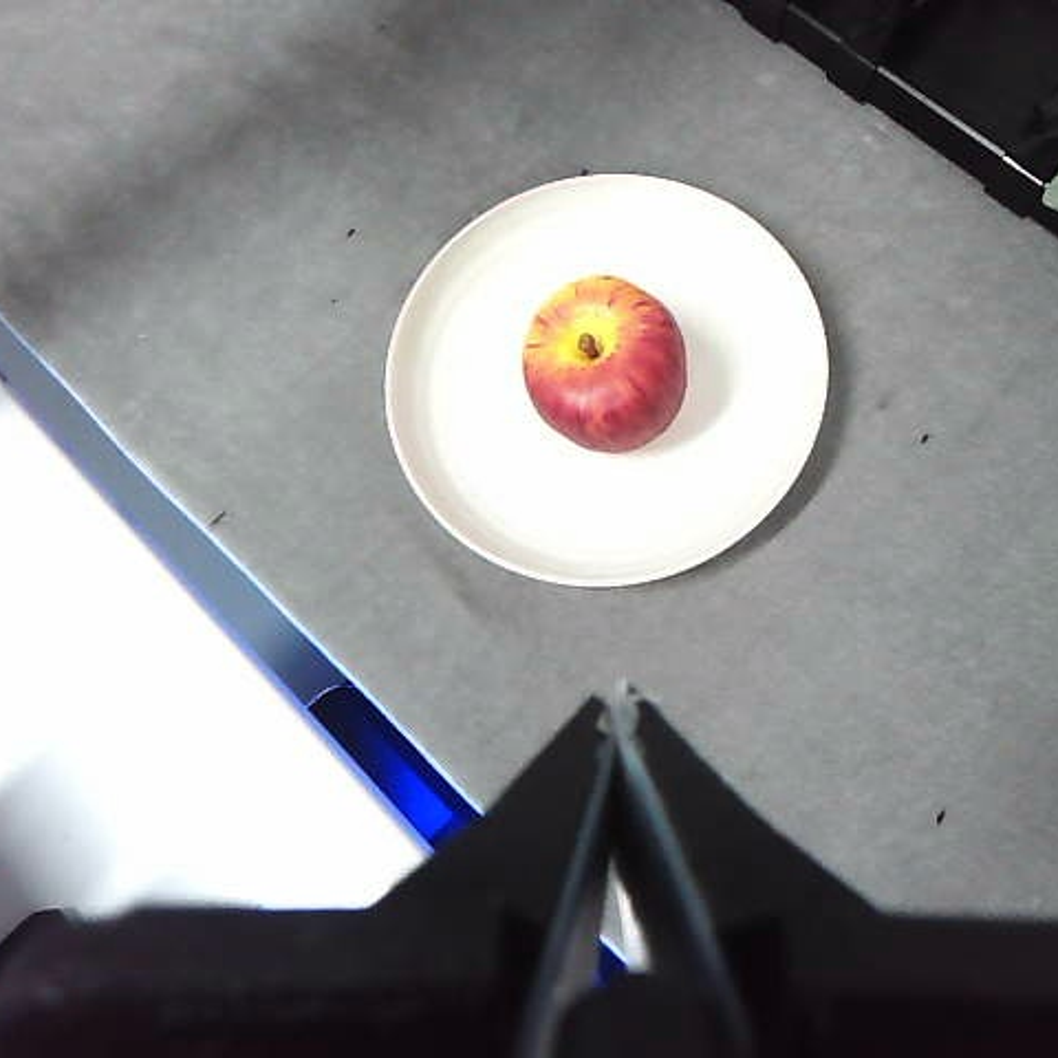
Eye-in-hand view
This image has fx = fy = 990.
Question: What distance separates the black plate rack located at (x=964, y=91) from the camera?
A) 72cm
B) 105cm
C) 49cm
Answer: C)

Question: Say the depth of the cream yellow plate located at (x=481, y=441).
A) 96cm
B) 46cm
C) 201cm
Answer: B)

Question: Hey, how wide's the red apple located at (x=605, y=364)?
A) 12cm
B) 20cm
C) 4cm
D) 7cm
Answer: D)

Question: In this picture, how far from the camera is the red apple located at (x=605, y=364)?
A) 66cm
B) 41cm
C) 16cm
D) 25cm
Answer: B)

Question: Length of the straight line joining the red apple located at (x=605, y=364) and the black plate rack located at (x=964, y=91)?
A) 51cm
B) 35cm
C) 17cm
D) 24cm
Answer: D)

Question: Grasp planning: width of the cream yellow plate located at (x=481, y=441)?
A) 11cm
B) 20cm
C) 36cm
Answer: B)

